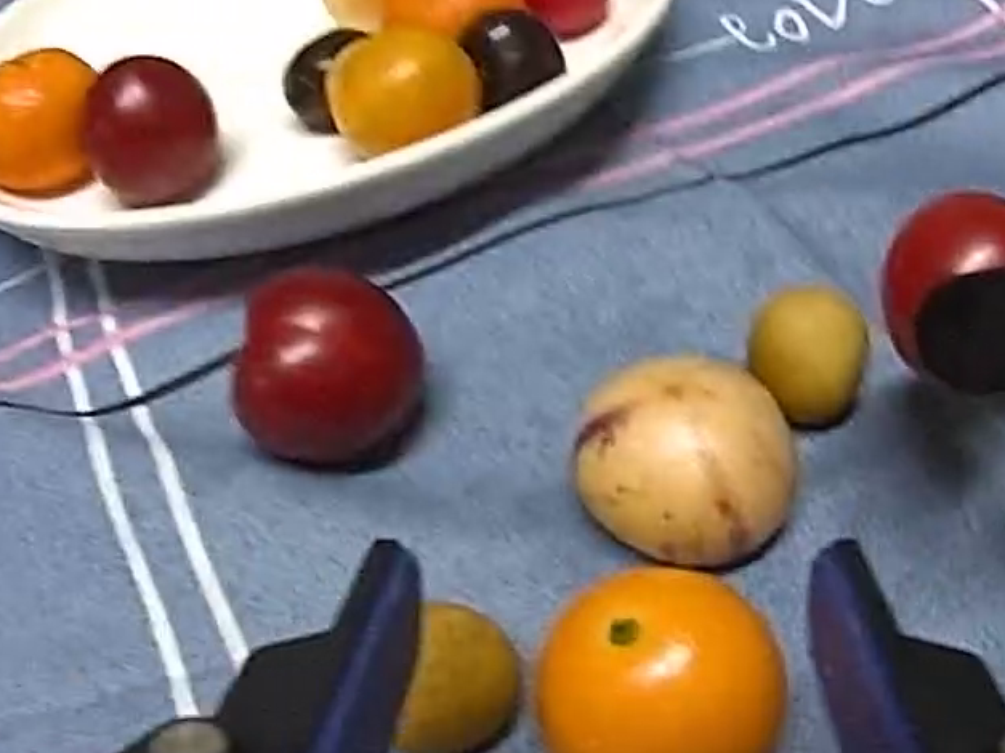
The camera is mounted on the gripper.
Give a pixel on the pale speckled fruit, and its distance along the optical axis in inches.
=> (685, 457), 6.4 inches
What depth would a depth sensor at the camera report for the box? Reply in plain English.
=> I can't find the box in this picture.
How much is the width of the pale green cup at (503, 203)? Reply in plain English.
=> The camera can't see the pale green cup from here.
For this image, determine the depth of the orange at (657, 691). Reply in plain English.
=> About 4.9 inches.
Give me the depth of the dark red plum at (324, 361). Reply in plain English.
=> That's 7.1 inches.
